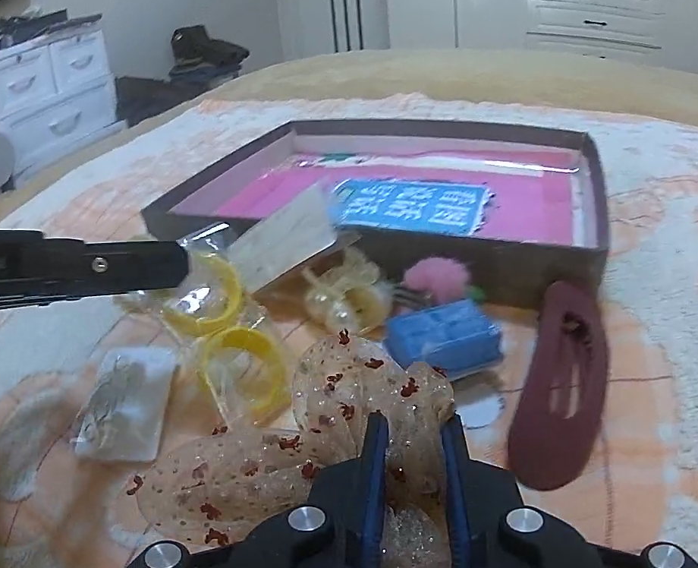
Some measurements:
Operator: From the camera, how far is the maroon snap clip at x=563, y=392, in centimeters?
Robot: Looks like 15.3 cm.
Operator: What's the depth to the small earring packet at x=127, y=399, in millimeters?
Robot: 183 mm.
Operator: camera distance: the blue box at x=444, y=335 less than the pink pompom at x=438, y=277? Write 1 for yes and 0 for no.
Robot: 1
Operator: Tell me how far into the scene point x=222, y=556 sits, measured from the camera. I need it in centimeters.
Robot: Depth: 7.0 cm.
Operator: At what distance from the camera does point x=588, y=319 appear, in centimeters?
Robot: It's roughly 18.5 cm from the lens.
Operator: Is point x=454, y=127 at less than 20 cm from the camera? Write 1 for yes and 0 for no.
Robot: 0
